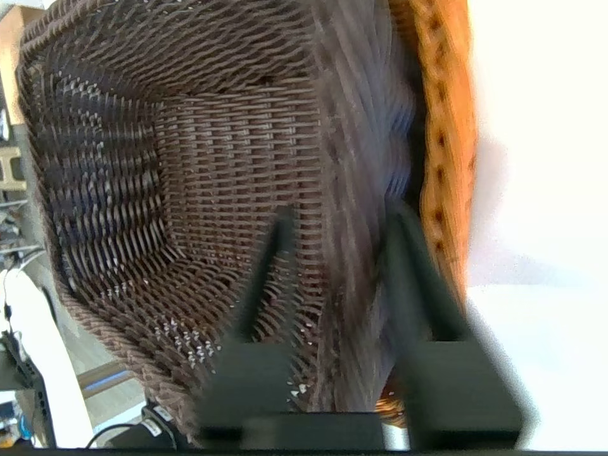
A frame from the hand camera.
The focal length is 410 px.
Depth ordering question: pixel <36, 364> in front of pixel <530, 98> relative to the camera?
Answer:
no
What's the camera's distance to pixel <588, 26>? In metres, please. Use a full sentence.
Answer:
By my estimate, pixel <588, 26> is 0.193 meters from the camera.
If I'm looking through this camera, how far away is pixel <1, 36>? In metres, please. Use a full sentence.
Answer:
The camera depth at pixel <1, 36> is 1.253 meters.
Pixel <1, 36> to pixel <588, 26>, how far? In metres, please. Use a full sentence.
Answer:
The estimated distance from pixel <588, 26> to pixel <1, 36> is 1.593 meters.
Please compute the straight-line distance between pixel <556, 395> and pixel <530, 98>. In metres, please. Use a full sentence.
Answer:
The Euclidean distance from pixel <556, 395> to pixel <530, 98> measures 0.162 meters.
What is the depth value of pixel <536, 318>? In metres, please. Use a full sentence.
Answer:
The image puts pixel <536, 318> at a depth of 0.228 meters.
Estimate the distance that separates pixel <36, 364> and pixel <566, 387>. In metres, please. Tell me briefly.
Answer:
Straight-line distance, pixel <36, 364> to pixel <566, 387>: 1.225 meters.
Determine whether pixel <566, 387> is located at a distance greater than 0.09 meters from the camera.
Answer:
yes
